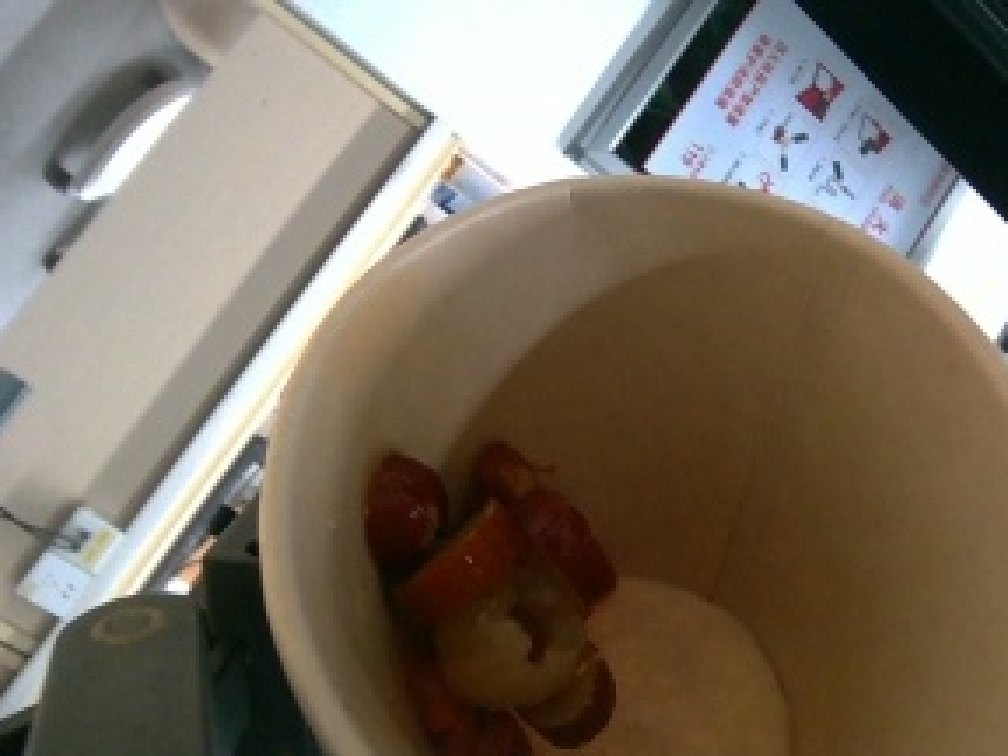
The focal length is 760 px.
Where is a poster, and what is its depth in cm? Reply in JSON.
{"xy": [789, 131], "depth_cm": 157.0}
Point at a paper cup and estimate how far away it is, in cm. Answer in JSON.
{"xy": [659, 327], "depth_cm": 11.4}
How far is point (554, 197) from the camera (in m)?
0.092
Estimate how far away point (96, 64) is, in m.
1.564
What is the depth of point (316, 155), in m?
1.373
